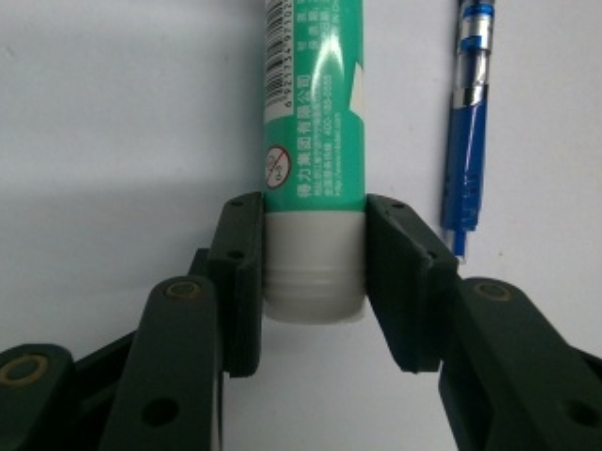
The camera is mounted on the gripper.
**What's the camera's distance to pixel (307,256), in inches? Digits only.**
3.6

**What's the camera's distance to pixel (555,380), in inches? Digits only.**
2.2

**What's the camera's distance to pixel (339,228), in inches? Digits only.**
3.6

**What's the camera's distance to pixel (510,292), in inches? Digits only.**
2.9

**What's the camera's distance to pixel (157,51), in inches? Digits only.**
4.3

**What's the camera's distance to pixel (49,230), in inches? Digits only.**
3.8

